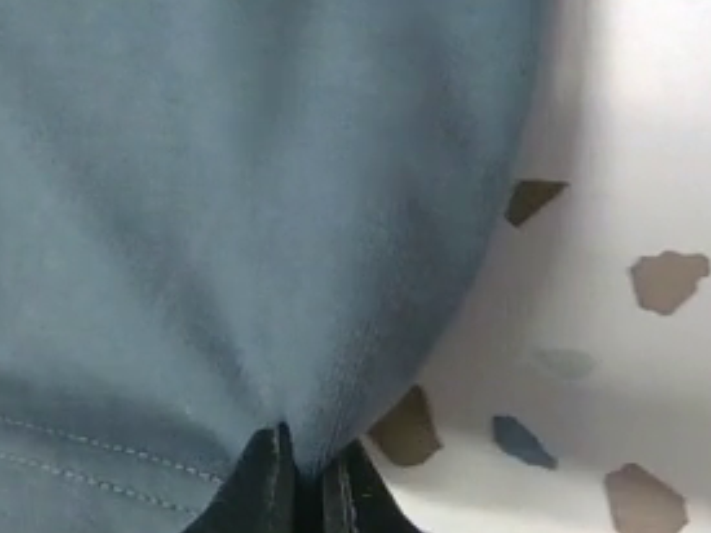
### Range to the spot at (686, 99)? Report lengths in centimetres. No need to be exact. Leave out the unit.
12

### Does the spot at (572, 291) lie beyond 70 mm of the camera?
Yes

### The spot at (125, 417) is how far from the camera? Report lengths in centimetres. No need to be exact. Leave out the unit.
16

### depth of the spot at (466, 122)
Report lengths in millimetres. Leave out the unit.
126

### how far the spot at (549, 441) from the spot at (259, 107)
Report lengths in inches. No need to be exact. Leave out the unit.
3

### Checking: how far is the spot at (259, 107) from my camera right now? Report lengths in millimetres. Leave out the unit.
133

